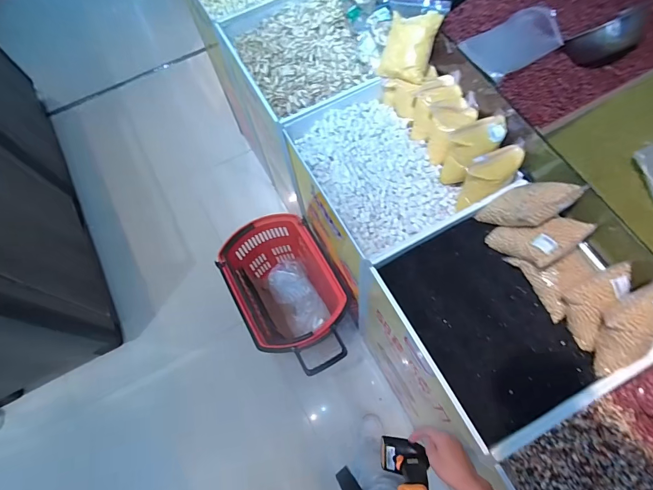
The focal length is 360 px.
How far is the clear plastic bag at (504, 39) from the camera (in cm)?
77.2
